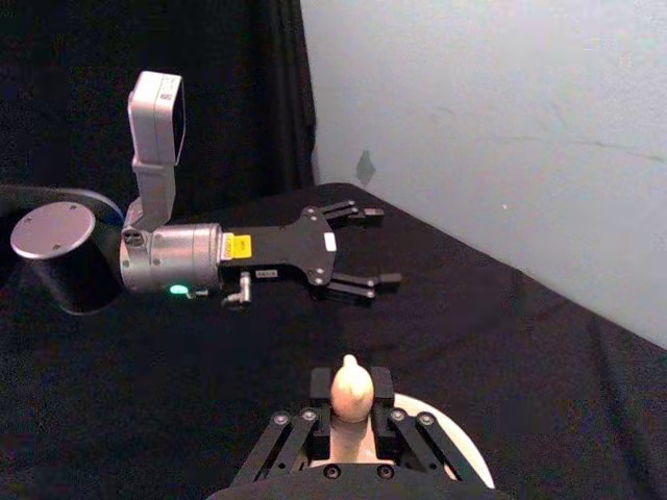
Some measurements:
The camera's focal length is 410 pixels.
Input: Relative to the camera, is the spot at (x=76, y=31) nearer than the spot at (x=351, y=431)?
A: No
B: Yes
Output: A
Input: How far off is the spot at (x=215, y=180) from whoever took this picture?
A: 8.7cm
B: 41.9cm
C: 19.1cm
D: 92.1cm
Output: D
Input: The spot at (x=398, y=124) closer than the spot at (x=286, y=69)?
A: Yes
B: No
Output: A
